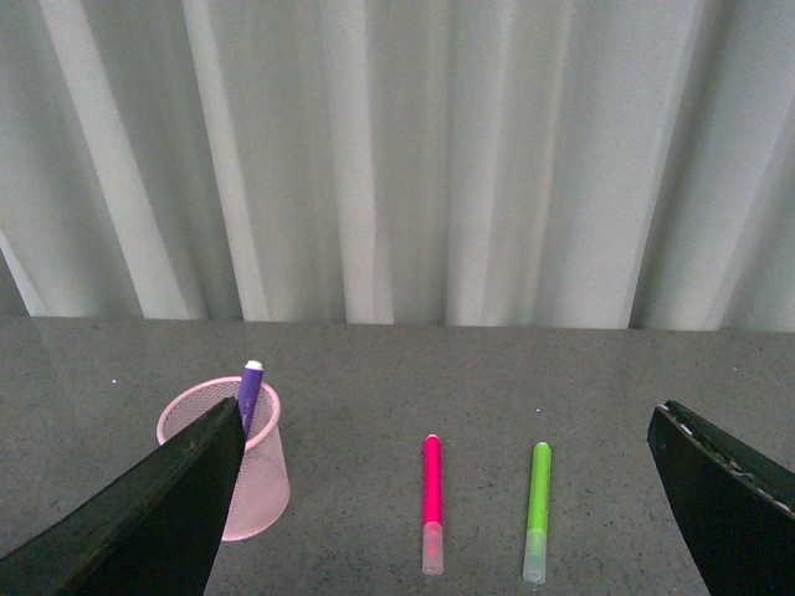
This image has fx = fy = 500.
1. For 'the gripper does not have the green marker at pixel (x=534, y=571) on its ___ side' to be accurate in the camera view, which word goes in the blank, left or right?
left
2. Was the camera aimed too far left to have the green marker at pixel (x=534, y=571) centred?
yes
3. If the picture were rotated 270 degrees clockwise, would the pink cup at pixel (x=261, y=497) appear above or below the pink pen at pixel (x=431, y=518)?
below
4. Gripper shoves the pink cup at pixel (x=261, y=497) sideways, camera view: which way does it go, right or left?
left
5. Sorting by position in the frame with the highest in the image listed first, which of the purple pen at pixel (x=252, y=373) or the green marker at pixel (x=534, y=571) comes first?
the purple pen
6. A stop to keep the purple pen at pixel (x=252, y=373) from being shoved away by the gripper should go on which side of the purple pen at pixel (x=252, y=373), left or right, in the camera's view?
left
